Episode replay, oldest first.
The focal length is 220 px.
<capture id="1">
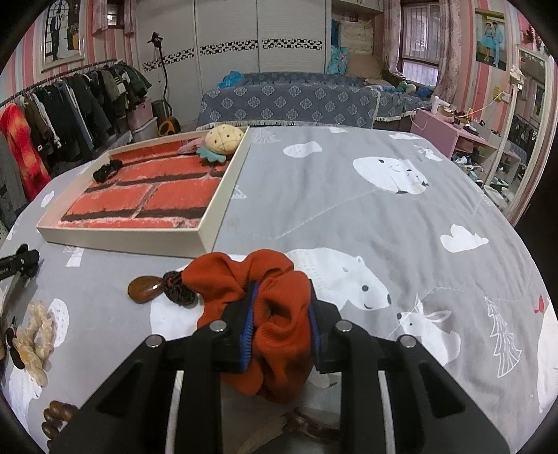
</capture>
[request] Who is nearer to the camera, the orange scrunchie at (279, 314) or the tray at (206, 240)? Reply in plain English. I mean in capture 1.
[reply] The orange scrunchie is nearer.
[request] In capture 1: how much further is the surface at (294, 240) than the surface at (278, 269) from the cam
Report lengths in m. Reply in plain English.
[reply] 0.074 m, approximately.
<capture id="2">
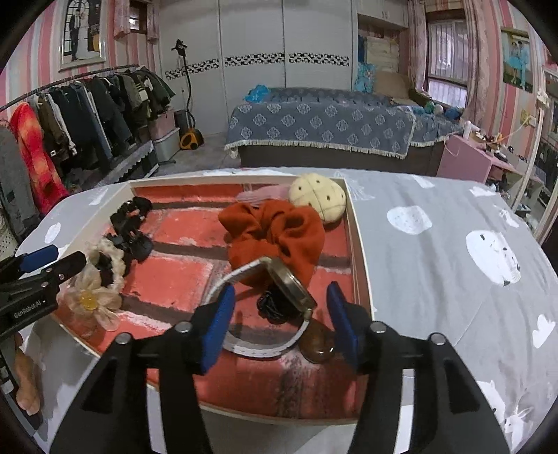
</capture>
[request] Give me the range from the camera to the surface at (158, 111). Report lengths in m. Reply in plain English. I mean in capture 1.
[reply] Its depth is about 2.490 m.
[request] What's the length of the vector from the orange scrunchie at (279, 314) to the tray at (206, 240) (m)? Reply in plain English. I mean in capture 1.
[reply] About 0.101 m, straight-line.
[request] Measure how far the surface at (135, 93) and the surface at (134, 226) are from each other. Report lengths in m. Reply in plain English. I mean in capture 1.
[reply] ~2.554 m
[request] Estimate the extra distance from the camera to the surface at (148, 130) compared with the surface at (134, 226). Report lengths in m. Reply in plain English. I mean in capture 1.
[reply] Estimated 2.132 m.
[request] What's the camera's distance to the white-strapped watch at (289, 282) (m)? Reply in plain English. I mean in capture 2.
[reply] Its depth is about 0.120 m.
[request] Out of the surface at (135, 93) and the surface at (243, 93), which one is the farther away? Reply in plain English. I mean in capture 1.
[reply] The surface at (135, 93), it's more distant.
